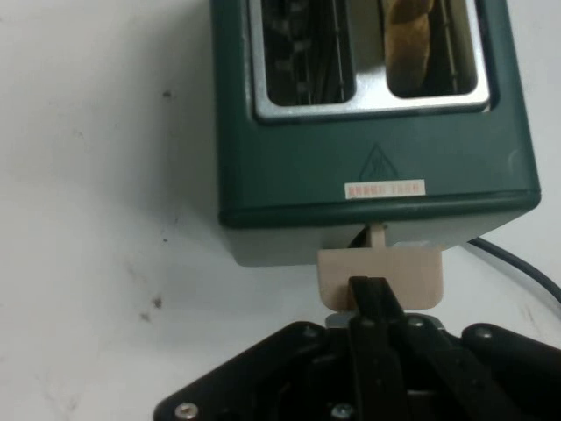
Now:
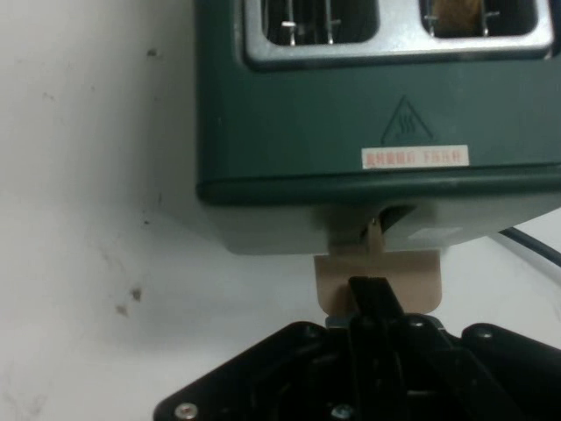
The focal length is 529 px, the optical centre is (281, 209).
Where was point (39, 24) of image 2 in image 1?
[67, 69]
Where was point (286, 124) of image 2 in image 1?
[286, 166]
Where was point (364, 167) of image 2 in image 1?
[346, 197]
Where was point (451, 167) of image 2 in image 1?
[412, 196]
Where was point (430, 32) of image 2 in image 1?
[395, 94]
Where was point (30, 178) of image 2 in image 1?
[63, 204]
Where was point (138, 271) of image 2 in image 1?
[159, 283]
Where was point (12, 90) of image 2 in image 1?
[45, 128]
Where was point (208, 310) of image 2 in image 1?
[219, 315]
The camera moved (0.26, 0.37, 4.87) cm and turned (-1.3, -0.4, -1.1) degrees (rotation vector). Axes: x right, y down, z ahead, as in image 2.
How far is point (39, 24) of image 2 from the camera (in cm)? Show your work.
Match in image 1: (67, 69)
Lens distortion: small
With the camera's turn undone = (67, 69) rotated by (1.3, 0.4, 1.1) degrees = (73, 52)
Parallax in x = 73 − 39 = 34 px
Pixels from centre = 73 − 281 = -208 px
Depth = (focal length × move right − pixels from centre × move ahead) / parallax = (529 × 0.26 − (-208) × 4.87) / 34 = (137.54 − (-1012.96)) / 34 = 1150.5 / 34 = 33.8 cm
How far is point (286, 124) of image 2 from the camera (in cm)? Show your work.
Match in image 1: (286, 166)
Lens distortion: small
With the camera's turn undone = (286, 166) rotated by (1.3, 0.4, 1.1) degrees = (291, 154)
Parallax in y = 154 − 124 = 30 px
Pixels from centre = 154 − 209 = -55 px
Depth = (focal length × move down − pixels from centre × move ahead) / parallax = (529 × 0.37 − (-55) × 4.87) / 30 = (195.73 − (-267.85)) / 30 = 463.58 / 30 = 15.5 cm
